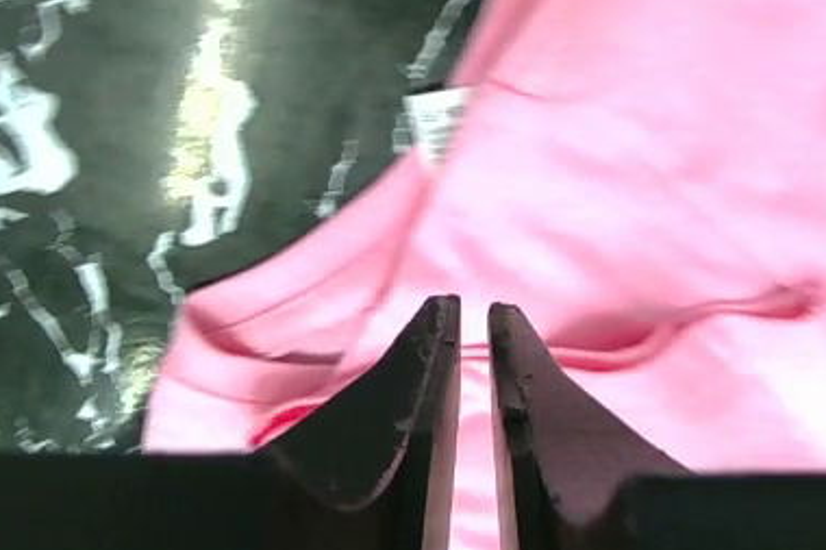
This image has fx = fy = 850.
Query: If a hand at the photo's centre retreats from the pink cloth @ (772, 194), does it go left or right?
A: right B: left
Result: B: left
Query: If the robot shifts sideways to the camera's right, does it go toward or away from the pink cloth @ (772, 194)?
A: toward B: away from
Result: A: toward
